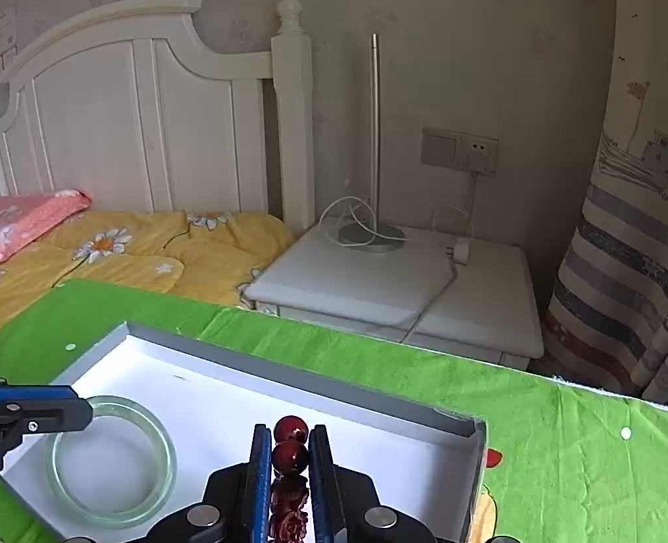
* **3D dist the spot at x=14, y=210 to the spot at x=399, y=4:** 54 inches
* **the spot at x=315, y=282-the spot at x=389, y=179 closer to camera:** The spot at x=315, y=282
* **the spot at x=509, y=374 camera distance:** 12 inches
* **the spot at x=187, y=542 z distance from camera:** 2 inches
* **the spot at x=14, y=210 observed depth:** 44 inches
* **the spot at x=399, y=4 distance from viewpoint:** 30 inches
